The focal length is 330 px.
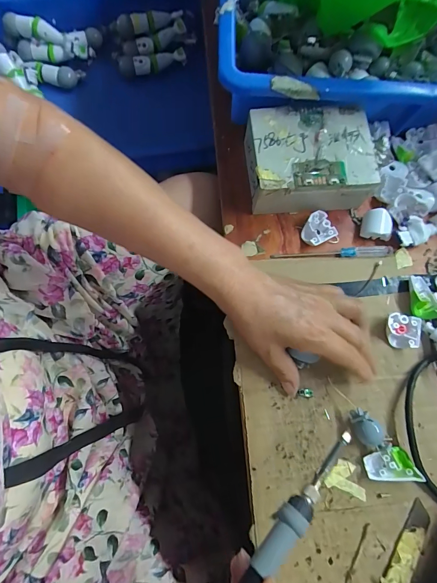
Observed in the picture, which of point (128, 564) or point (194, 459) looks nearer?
point (128, 564)

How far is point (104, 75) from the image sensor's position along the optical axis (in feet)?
2.176

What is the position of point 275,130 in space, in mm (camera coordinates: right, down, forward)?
(57, -161, 333)

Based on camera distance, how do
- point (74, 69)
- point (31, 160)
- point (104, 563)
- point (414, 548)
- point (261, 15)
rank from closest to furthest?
1. point (31, 160)
2. point (414, 548)
3. point (104, 563)
4. point (261, 15)
5. point (74, 69)

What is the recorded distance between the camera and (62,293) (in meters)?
0.370

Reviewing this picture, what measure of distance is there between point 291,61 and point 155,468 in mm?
562

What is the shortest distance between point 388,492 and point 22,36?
91.1 centimetres

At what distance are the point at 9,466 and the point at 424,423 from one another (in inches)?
14.79

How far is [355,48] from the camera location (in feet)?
1.162

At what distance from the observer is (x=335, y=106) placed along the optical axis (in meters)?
0.339

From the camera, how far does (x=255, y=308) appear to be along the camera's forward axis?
272 millimetres

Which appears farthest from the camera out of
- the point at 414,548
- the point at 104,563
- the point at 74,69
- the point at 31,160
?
the point at 74,69

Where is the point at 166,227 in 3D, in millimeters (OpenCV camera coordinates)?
(-39, -48, 254)

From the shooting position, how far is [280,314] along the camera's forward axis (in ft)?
0.891

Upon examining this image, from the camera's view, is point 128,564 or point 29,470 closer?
point 29,470

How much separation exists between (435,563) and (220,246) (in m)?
0.314

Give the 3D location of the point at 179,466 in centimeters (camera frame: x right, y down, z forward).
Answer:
(-6.8, 30.7, 58.4)

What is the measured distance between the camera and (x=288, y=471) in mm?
300

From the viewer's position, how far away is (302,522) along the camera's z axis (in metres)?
0.230

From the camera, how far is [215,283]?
0.268 m

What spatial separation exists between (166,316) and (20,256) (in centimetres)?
24.9

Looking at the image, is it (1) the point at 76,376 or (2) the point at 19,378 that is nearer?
(2) the point at 19,378

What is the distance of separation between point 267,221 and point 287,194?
0.149 ft
